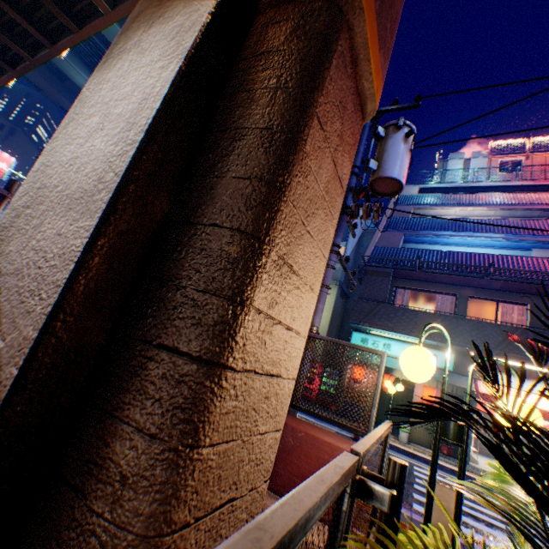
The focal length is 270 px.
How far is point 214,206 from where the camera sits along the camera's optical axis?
1.82m

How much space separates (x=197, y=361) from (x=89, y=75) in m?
43.2

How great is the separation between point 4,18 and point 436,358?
20.6 m

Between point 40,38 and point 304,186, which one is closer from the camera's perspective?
point 304,186

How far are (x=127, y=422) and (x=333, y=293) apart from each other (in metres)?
16.3

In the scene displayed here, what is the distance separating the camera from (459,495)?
2.12 metres

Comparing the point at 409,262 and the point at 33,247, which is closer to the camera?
the point at 33,247

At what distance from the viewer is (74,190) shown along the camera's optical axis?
1924mm

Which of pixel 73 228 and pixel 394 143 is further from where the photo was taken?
pixel 394 143

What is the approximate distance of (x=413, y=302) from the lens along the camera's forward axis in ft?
45.8

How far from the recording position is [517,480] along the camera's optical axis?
4.35 ft

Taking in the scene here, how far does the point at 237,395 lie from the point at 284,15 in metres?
3.08

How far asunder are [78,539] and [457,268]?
13.4m

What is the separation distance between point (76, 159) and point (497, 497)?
351 centimetres

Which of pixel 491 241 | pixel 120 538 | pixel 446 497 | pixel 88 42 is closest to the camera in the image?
pixel 120 538

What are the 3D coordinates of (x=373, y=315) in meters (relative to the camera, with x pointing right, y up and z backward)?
(4.63, -1.91, -12.84)

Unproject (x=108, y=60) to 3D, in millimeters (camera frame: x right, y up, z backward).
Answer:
(-1666, 2149, -2756)

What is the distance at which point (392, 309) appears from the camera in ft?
41.3

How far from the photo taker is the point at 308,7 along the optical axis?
2.29m

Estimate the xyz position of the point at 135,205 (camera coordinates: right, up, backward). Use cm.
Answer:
(-90, 45, -179)

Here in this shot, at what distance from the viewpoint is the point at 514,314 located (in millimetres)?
11992

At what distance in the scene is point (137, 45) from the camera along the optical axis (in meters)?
2.53

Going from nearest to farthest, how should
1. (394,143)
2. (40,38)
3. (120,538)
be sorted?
(120,538)
(394,143)
(40,38)
